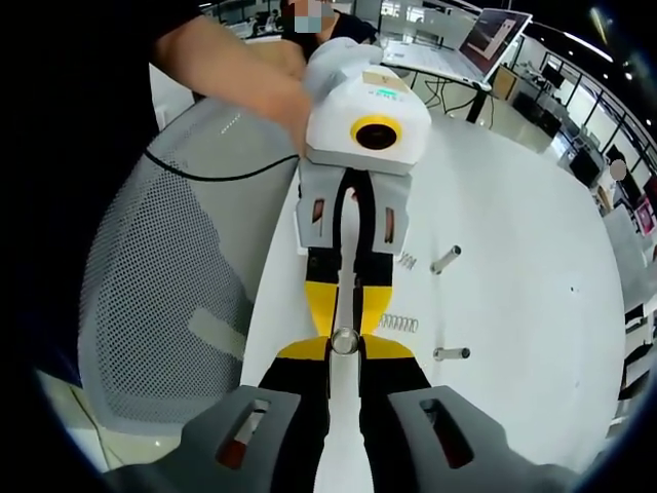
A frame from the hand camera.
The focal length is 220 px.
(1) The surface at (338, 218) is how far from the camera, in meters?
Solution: 0.146 meters
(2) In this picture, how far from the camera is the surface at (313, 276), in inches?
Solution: 5.3 inches
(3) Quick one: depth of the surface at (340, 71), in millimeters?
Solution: 91 millimeters
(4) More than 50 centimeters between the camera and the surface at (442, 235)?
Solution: no
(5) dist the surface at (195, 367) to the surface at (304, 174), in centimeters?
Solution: 22.1 centimeters
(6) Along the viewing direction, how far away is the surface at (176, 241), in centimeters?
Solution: 17.0 centimeters
